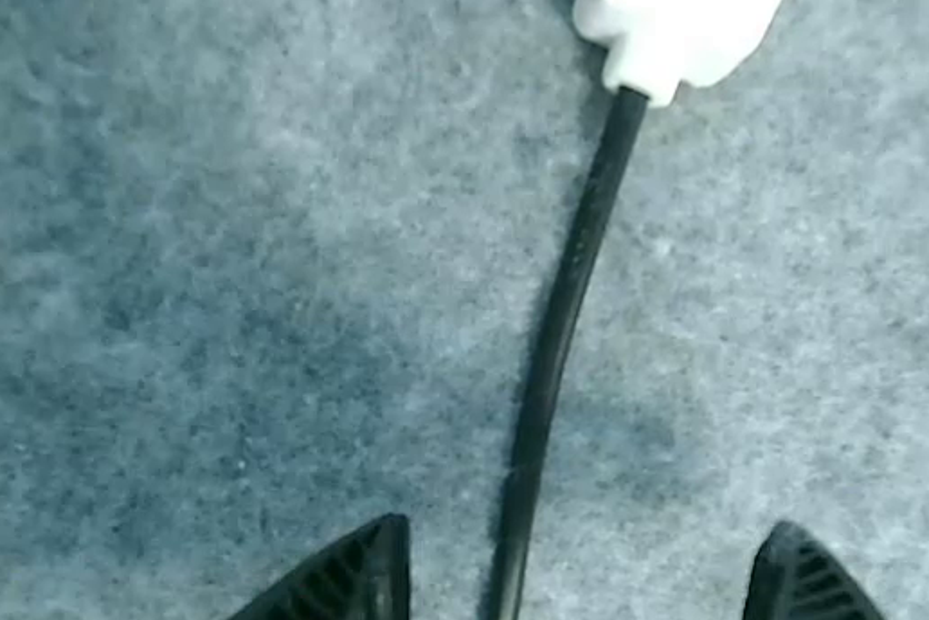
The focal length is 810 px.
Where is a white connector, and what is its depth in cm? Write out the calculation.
Location: (679, 13)
Opposite edges: (577, 27), (767, 27)
Span in the image = 767 - 577 = 190 px
Actual span ≈ 2.9 cm
Depth = focal length · actual span / span in the image = 810 · 2.9 / 190 = 12.4 cm
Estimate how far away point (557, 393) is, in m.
0.13
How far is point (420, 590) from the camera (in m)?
0.13
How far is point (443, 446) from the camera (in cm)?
13.3
